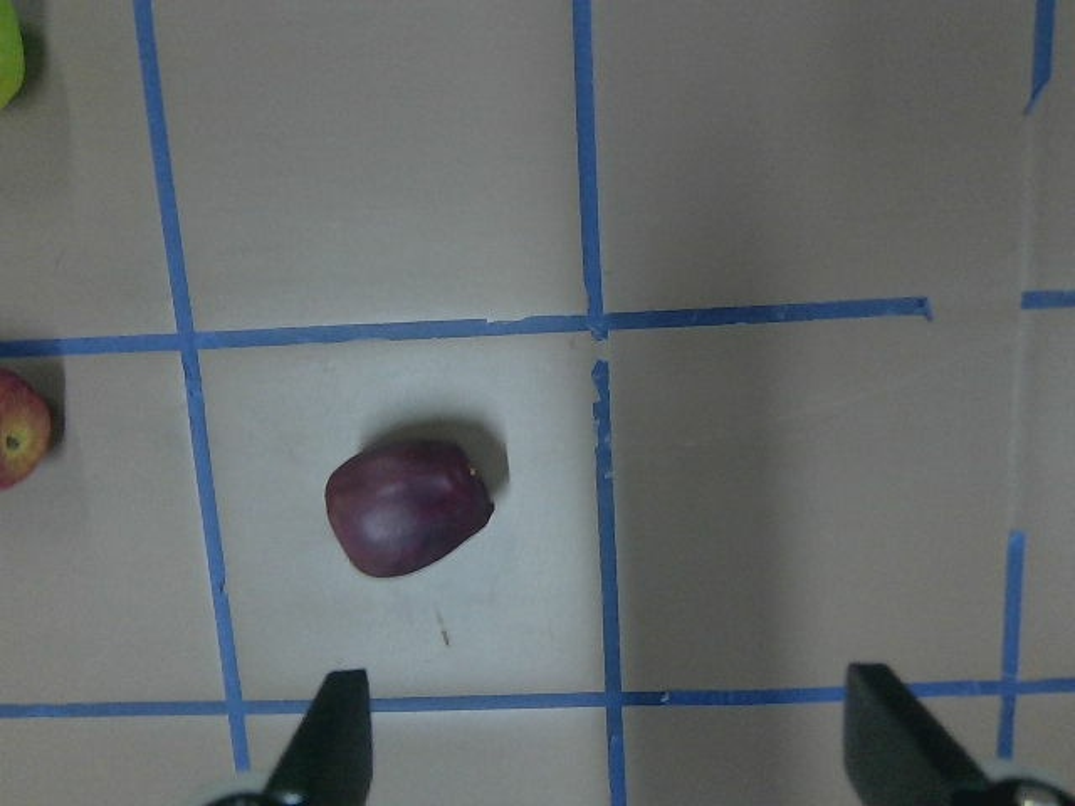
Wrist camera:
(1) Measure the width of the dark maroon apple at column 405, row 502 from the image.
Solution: 7.8cm wide.
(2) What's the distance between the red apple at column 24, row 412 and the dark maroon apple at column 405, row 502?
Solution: Looks like 22.1cm.
